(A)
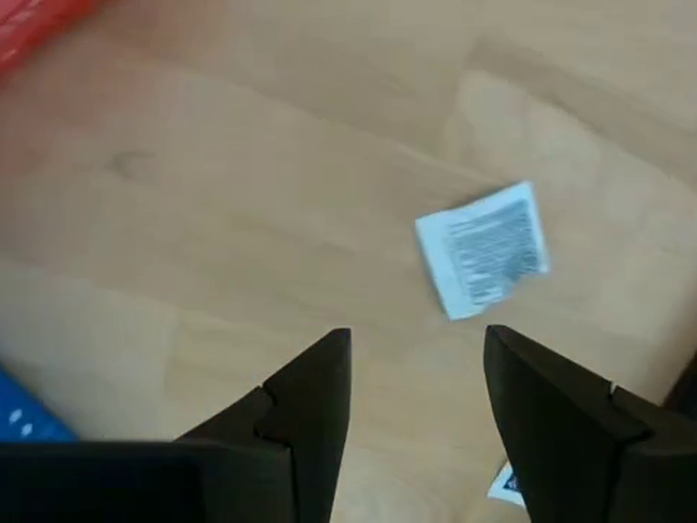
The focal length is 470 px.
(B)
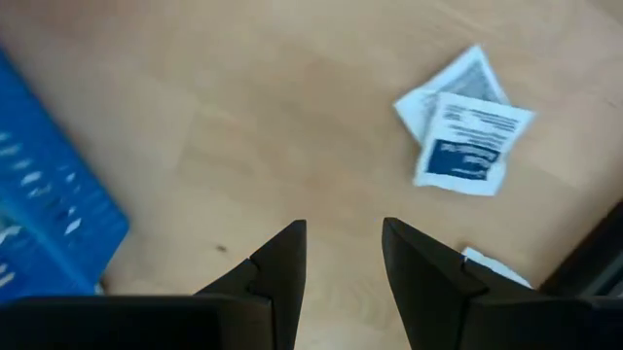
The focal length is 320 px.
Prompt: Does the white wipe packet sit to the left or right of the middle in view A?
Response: right

